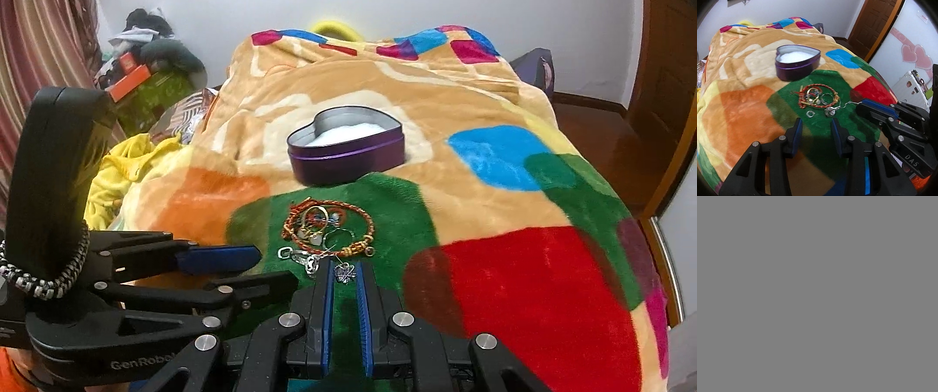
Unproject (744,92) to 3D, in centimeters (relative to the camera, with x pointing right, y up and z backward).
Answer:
(-12.5, 0.8, -12.1)

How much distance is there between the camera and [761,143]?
74 mm

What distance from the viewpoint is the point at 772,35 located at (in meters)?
0.227

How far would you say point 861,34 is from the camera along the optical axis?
1430mm

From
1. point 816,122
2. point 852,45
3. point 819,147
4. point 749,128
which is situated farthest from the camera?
point 852,45

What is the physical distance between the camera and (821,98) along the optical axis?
15.2 cm

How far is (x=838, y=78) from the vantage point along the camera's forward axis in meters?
0.181

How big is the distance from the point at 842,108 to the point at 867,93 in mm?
75

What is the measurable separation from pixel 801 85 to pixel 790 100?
0.115 ft

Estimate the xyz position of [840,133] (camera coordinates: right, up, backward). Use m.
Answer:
(0.022, -0.036, -0.086)

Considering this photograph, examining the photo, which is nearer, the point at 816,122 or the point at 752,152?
the point at 752,152

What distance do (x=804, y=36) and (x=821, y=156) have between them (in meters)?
0.355

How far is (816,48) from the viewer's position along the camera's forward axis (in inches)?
9.89

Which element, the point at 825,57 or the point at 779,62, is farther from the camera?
the point at 825,57

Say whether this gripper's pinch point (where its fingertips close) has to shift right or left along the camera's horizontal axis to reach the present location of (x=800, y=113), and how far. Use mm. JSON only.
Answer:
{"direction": "left", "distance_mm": 24}

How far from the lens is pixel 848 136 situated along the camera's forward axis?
78 millimetres

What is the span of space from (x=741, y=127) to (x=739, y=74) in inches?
5.48

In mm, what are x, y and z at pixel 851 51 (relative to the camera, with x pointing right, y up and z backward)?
(695, 944, -1648)

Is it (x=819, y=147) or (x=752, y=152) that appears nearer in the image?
(x=752, y=152)

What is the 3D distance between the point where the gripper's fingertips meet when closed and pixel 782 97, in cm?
6.6

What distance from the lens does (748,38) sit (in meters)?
0.195

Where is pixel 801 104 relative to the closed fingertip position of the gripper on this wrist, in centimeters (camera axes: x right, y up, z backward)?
(-2.3, 2.4, -0.8)

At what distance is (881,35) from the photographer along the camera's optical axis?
27.34 inches

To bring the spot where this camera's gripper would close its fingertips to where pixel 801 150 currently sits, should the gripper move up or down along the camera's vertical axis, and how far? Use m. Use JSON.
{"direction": "down", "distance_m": 0.026}

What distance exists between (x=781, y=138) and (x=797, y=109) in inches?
2.46

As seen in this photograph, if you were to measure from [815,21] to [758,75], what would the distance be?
5.368 feet

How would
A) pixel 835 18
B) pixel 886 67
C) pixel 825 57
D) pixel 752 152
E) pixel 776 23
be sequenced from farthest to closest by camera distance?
pixel 835 18 > pixel 886 67 > pixel 776 23 > pixel 825 57 > pixel 752 152
